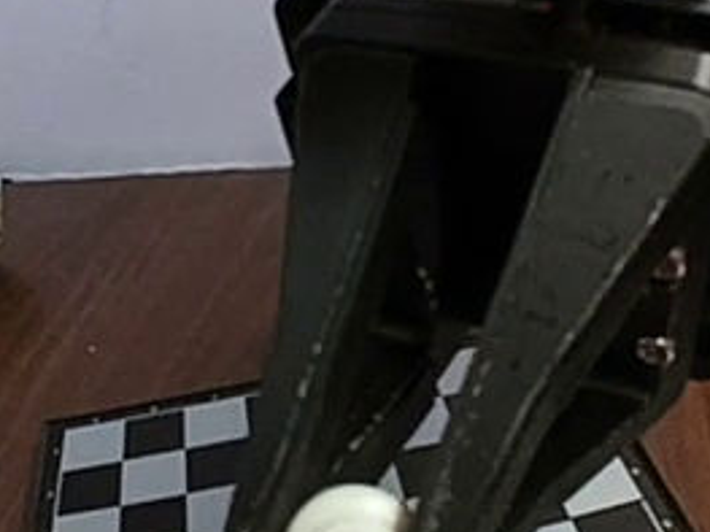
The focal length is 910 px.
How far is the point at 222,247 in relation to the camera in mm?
630

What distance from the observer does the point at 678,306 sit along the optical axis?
0.447ft

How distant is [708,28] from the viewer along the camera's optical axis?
0.431ft

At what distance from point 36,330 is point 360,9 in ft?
1.572

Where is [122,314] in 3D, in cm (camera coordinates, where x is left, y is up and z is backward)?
(15.0, -3.2, -57.3)

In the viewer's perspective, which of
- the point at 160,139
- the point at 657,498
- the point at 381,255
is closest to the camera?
the point at 381,255

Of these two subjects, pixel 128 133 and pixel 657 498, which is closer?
pixel 657 498

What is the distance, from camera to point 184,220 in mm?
680

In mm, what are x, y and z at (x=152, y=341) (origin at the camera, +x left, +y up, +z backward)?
(123, -46, -542)

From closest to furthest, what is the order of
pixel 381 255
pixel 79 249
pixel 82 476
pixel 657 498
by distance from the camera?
pixel 381 255
pixel 657 498
pixel 82 476
pixel 79 249

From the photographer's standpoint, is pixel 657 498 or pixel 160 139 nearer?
pixel 657 498

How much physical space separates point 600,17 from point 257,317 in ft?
1.400

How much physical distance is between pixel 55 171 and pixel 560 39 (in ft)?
2.638

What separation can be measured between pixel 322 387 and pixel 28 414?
419mm

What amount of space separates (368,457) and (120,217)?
589 mm

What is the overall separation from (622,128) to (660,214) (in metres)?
0.013

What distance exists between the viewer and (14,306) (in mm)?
598

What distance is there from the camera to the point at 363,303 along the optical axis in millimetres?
128

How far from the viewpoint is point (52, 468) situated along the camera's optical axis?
1.395ft

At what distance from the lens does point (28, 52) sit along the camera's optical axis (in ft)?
2.619

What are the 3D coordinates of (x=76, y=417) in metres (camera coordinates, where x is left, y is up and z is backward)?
(0.146, -0.080, -0.459)

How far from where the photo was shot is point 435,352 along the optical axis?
0.538 ft

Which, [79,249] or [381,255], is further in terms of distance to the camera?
[79,249]
